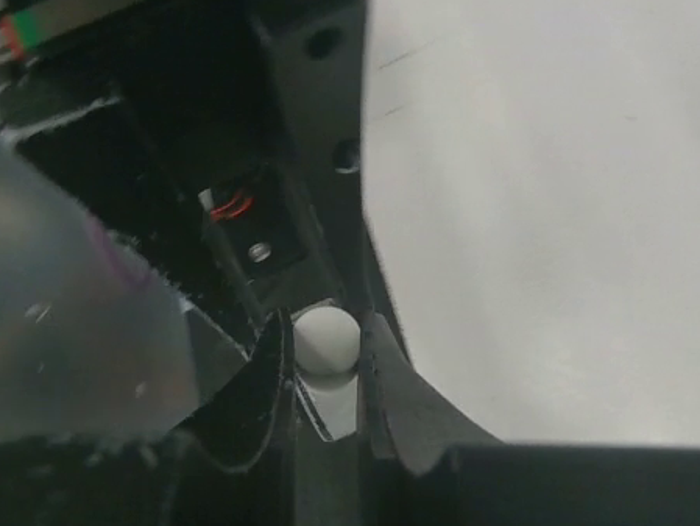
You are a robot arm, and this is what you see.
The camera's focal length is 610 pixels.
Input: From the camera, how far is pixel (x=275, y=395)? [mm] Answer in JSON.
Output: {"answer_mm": 93}
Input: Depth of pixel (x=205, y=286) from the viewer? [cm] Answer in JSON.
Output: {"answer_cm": 14.9}
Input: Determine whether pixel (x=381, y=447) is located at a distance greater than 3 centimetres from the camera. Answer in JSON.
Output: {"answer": true}
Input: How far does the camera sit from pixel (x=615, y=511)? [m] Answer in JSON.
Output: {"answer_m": 0.033}
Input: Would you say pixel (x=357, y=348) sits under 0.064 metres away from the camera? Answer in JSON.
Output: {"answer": false}
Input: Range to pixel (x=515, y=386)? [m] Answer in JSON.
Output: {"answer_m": 0.383}
